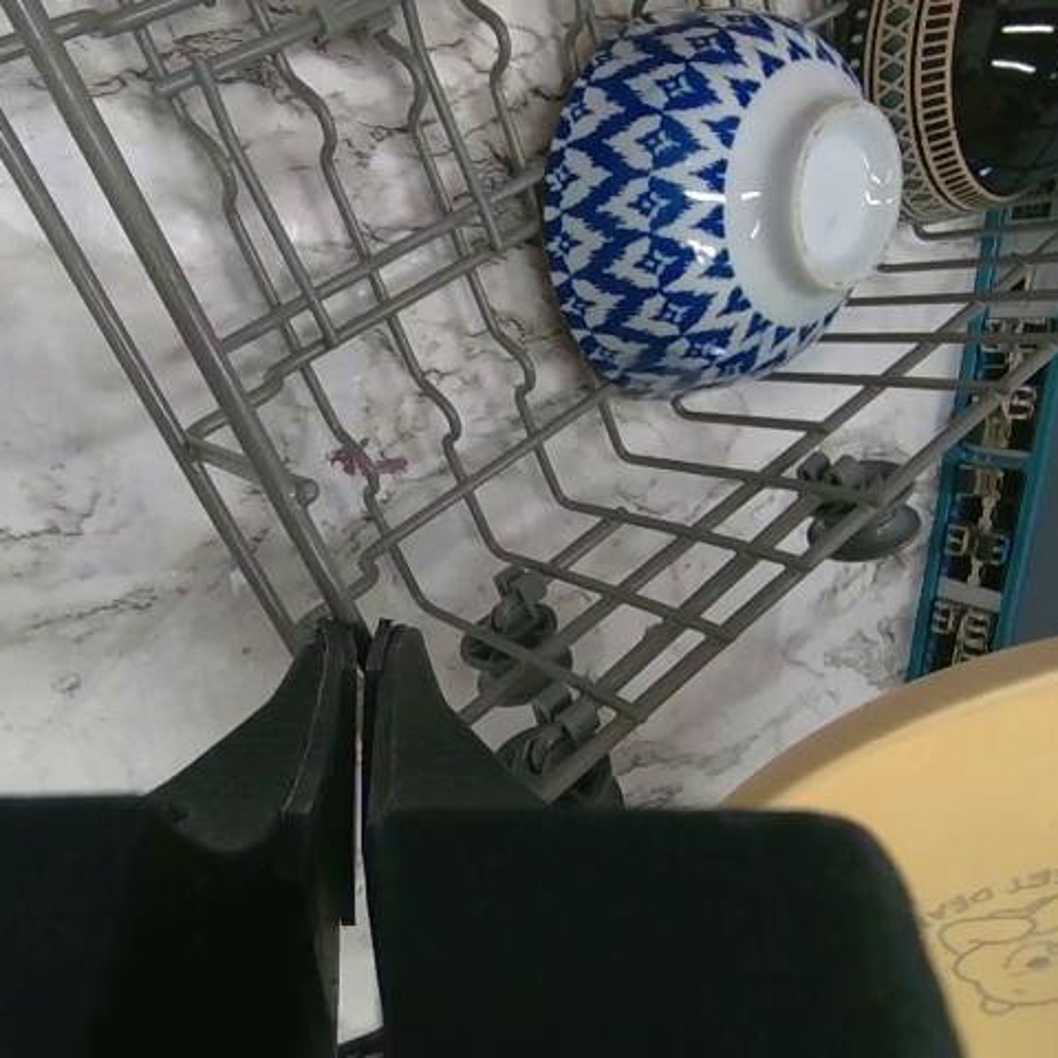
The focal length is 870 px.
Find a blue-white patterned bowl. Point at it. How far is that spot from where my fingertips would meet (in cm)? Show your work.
Where the fingertips would meet: pixel (369, 649), depth: about 14.9 cm
Blue-white patterned bowl: pixel (721, 197), depth: about 22.4 cm
Ahead = object depth - fingertip depth = 22.4 - 14.9 = 7.5 cm
Right of the fingertips: about 8.8 cm
Down from the fingertips: about -10.8 cm
Distance = sqrt(ahead^2 + right^2 + down^2) = sqrt(7.5^2 + 8.8^2 + (-10.8)^2) = 15.8 cm
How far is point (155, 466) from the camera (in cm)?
22.4
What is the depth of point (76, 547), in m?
0.219
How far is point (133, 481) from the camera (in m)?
0.222
